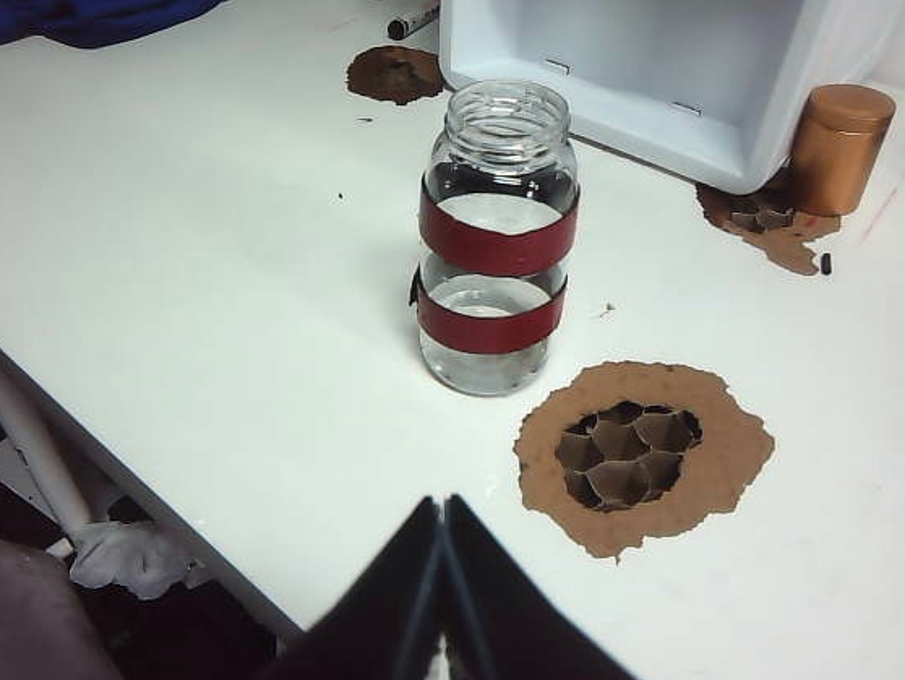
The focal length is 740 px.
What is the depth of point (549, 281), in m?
0.293
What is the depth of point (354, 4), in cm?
70.6
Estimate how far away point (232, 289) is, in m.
0.395
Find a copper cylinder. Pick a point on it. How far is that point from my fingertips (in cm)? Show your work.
Where the fingertips would meet: pixel (358, 608), depth ≈ 9.6 cm
Copper cylinder: pixel (837, 146), depth ≈ 42.7 cm
Ahead = object depth − fingertip depth = 42.7 − 9.6 = 33.1 cm
Right of the fingertips ≈ 24.5 cm
Down from the fingertips ≈ -13.8 cm
Straight-line distance = √(ahead² + right² + down²) = √(33.1² + 24.5² + (-13.8)²) = 43.4 cm
